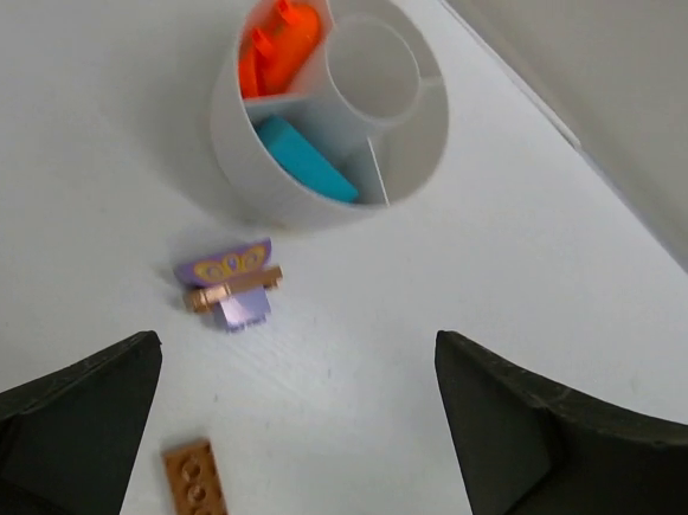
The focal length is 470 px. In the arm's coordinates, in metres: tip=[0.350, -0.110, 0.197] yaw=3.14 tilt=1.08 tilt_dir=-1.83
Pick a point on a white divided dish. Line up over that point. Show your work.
White divided dish: at (368, 101)
Going straight down, the gripper lands at: (188, 346)
Gap right in the picture ≈ 0.091 m
Gap up in the picture ≈ 0.152 m
Picture right, in the arm's axes = (cos(yaw), sin(yaw)) = (cos(3.14), sin(3.14)) = (-1.000, 0.002)
Picture up, in the arm's axes = (-sin(yaw), cos(yaw)) = (-0.002, -1.000)
Move = gap right × picture right + gap up × picture up = 0.091 × (-1.000, 0.002) + 0.152 × (-0.002, -1.000) = (-0.091, -0.152) m
New position = tip + move = (0.350, -0.110) + (-0.091, -0.152) = (0.259, -0.262) m
Distance to move = √((-0.091)² + (-0.152)²) = 0.177 m
Already lined up (within 0.02 m)? 0.177 ≥ 0.02, so no
